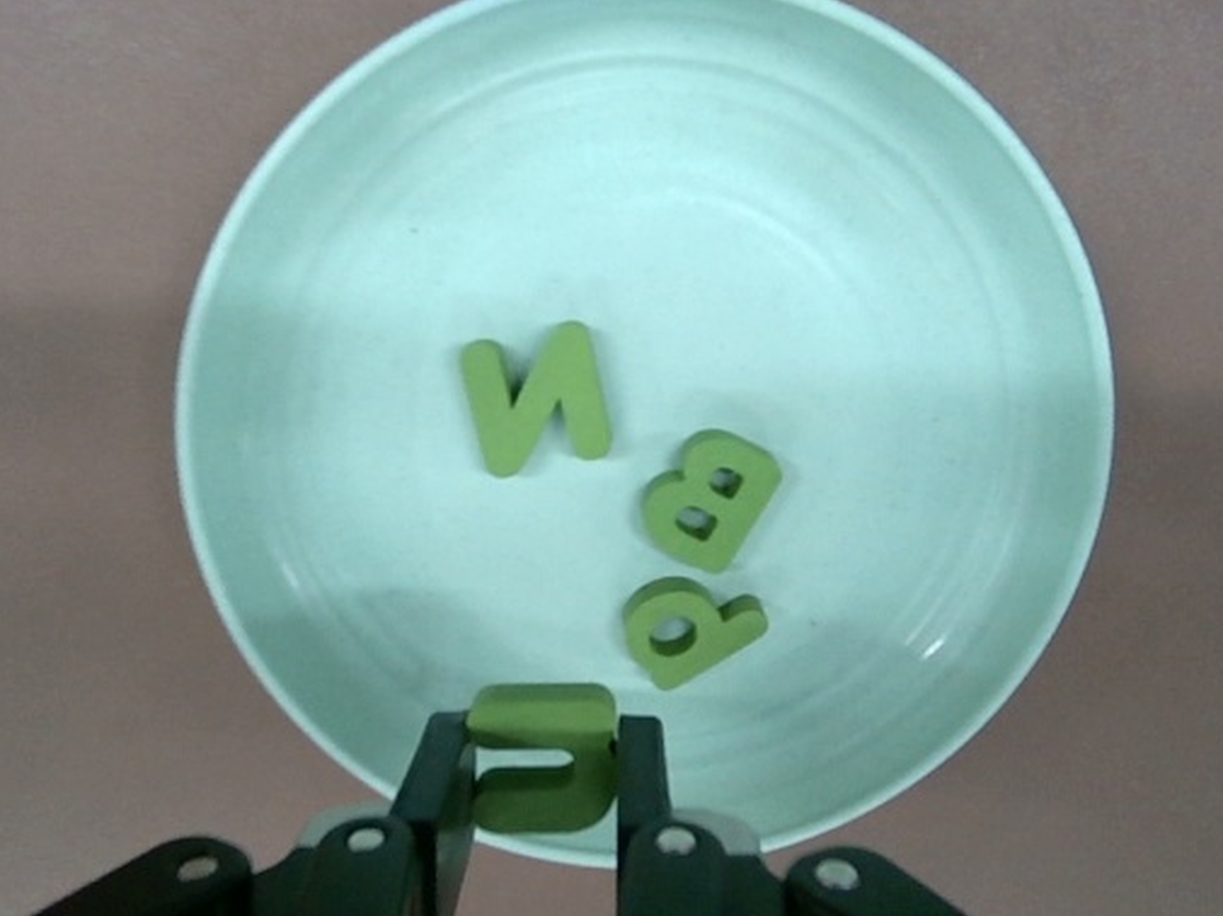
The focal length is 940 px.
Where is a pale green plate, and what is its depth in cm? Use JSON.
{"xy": [819, 260], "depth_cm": 20.7}
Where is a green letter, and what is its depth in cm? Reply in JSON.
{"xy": [560, 381], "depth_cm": 20.6}
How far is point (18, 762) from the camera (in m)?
0.245
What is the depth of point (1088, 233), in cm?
20.9
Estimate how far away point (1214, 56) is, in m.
0.200
